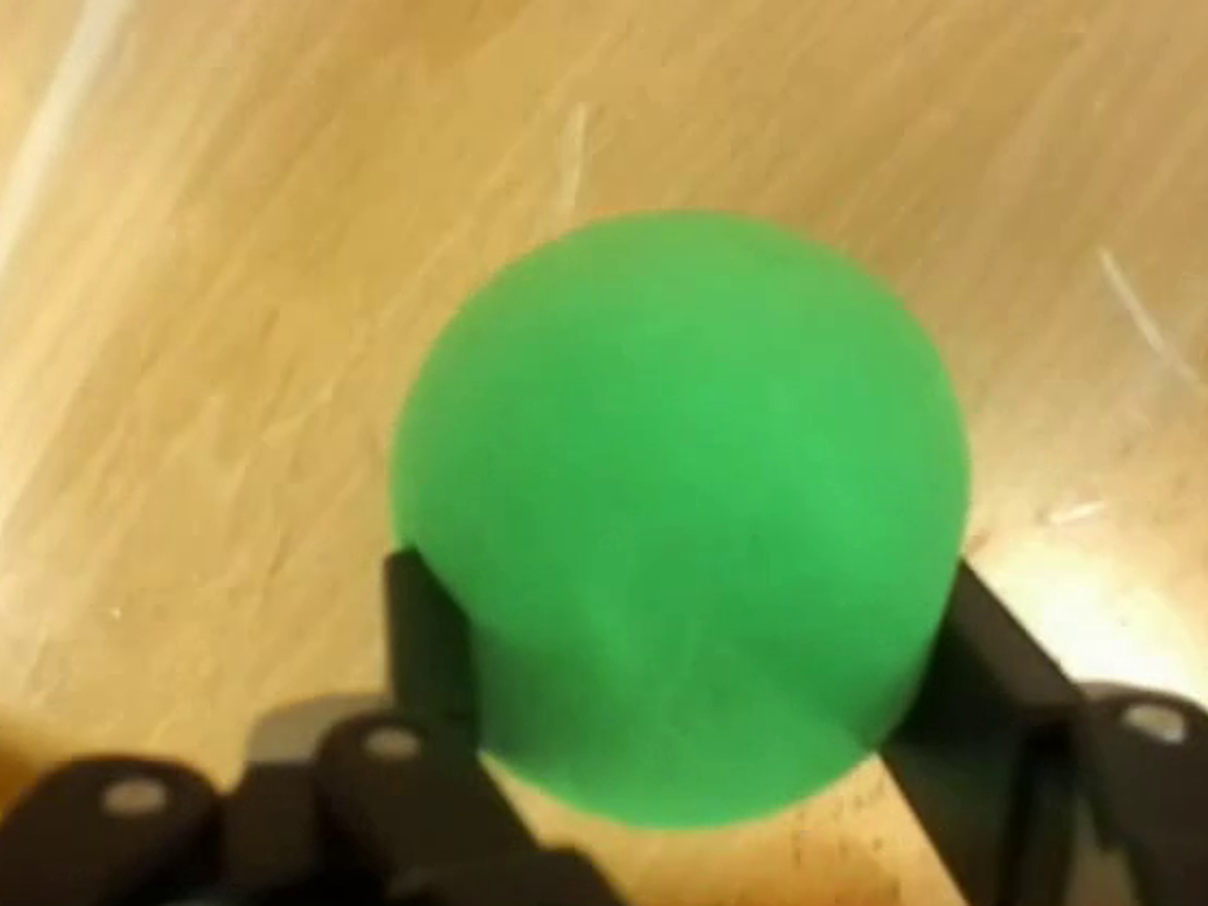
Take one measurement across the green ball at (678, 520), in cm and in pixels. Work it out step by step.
Physical size ≈ 4.9 cm
Edges: (466, 611), (955, 403)
Size in pixels = √((955 - 466)² + (611 - 403)²) = 531 px
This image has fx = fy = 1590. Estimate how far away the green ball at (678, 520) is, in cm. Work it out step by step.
Depth = focal length × physical size / size in pixels = 1590 × 4.9 / 531 = 14.7 cm
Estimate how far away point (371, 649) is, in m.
0.24
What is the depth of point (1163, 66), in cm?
19.9
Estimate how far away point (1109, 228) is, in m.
0.21
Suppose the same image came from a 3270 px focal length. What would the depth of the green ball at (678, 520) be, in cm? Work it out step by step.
Depth = focal length × physical size / size in pixels = 3270 × 4.9 / 531 = 30.2 cm
